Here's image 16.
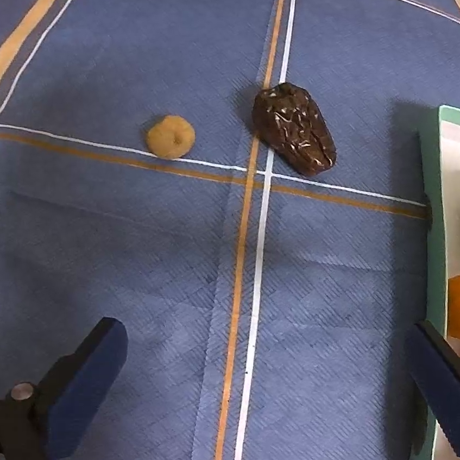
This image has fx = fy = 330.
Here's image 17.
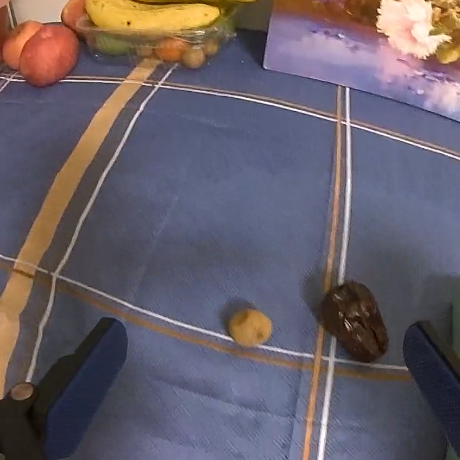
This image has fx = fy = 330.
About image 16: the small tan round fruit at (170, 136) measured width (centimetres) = 2.6
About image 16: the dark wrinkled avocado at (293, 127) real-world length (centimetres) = 5.4
